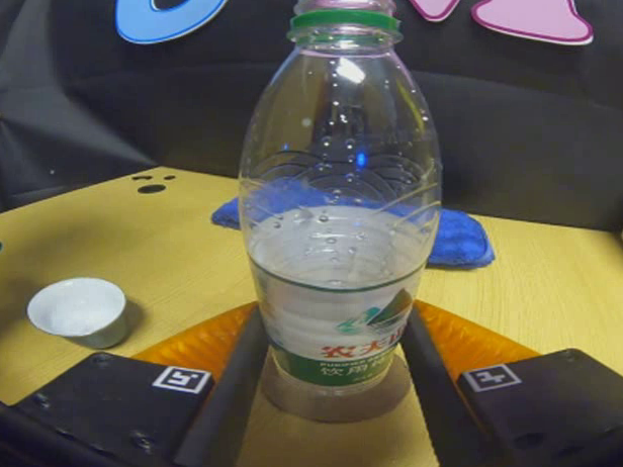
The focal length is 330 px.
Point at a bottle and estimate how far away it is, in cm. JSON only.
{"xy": [338, 200], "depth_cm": 8.8}
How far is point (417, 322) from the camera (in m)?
0.126
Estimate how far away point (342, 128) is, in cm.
8.4
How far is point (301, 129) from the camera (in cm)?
8.6
